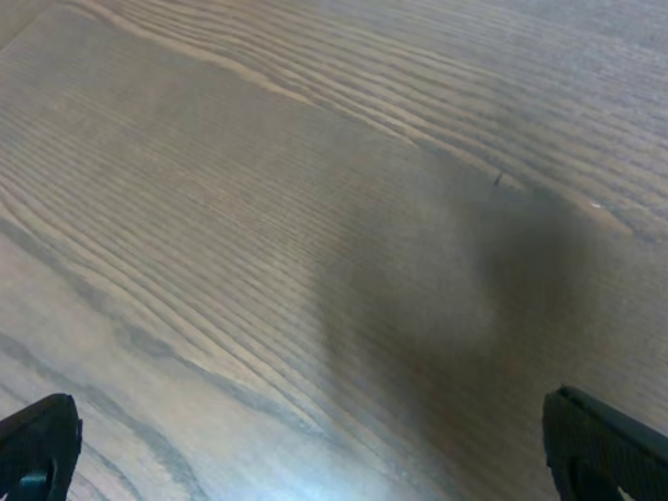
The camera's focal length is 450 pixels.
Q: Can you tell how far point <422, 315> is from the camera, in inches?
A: 10.0
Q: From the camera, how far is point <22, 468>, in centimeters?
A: 7.6
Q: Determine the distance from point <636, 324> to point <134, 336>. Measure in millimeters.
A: 282
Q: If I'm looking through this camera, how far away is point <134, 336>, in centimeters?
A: 26.9
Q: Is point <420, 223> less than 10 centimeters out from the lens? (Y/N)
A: N.
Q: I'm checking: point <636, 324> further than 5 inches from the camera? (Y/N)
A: Y.
